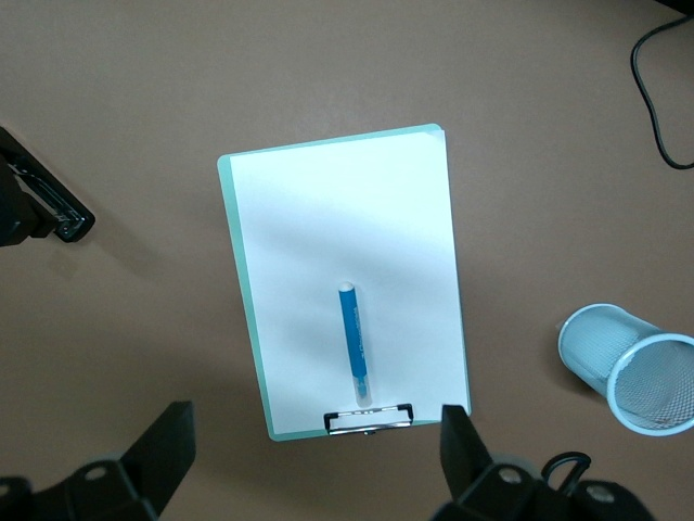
How far in the gripper's pointing direction does the cup lie beyond the fingertips (centimetres)? Answer in a sentence.
=> That'd be 24.5cm.
Measured only along the gripper's pointing direction, how far away from the fingertips is the blue marker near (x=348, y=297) (centimetres)? Tell me briefly.
=> 25.6cm more.
What's the horizontal offset of the cup from the tool tip in this view (centimetres)? Tell me briefly.
=> About 30.3cm to the right, I think.
